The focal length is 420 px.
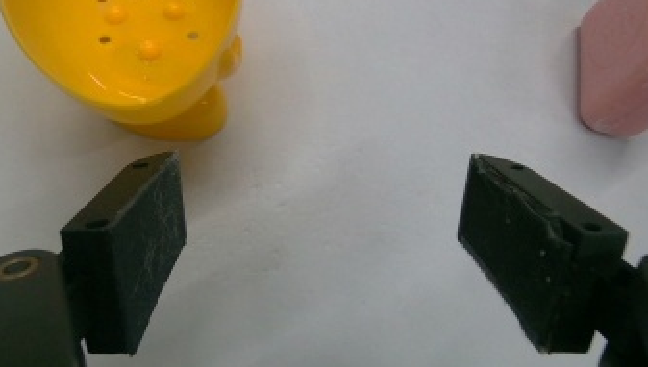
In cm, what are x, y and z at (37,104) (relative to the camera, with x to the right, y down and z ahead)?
(-11.3, -3.1, 15.7)

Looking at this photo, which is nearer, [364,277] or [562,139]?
[364,277]

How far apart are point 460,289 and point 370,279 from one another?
35 millimetres

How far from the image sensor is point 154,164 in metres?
0.096

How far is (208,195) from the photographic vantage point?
155mm

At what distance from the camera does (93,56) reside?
0.465ft

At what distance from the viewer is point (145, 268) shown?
0.083m

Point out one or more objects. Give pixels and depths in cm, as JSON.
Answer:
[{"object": "yellow dish", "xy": [125, 39], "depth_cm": 14.9}]

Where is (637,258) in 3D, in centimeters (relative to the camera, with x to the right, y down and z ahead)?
(12.9, 3.1, 17.9)

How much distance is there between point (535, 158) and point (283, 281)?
0.126m

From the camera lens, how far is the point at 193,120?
0.497 ft

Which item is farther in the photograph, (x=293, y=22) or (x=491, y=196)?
(x=293, y=22)

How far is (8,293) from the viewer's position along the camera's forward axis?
0.202 ft

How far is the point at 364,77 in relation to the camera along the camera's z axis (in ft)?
0.634

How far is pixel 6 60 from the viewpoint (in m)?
0.162

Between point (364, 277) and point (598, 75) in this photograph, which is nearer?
point (364, 277)

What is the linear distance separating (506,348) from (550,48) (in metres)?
0.159

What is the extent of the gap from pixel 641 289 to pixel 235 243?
115 mm
